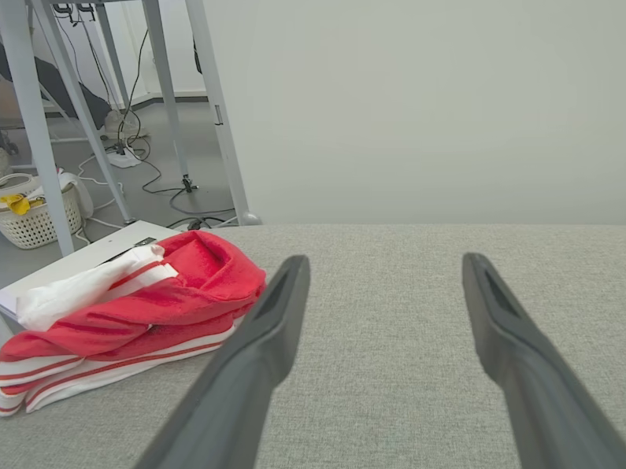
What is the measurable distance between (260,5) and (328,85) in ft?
0.462

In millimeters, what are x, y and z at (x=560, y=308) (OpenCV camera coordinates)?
(195, 59, 277)

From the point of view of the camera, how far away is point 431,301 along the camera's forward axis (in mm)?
305

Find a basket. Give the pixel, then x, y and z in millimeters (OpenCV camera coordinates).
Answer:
[35,215], at (-750, -52, 1133)

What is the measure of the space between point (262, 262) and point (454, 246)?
0.196 metres

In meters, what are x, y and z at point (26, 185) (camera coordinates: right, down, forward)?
(-0.849, -0.147, 1.246)

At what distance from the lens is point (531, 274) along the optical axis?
0.319m

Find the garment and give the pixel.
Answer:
(134, 316)

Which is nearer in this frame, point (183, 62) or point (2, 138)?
point (2, 138)

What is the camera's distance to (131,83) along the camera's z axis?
8.431ft

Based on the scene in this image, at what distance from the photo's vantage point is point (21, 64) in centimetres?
83.4

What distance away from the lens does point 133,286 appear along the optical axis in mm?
257

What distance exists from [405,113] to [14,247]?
1231 millimetres

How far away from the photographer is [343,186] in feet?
2.185

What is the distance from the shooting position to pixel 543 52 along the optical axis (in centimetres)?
47.6

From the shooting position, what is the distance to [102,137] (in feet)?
6.618

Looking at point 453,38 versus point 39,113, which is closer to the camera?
point 453,38

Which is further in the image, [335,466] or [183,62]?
[183,62]

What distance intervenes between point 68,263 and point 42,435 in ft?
2.012
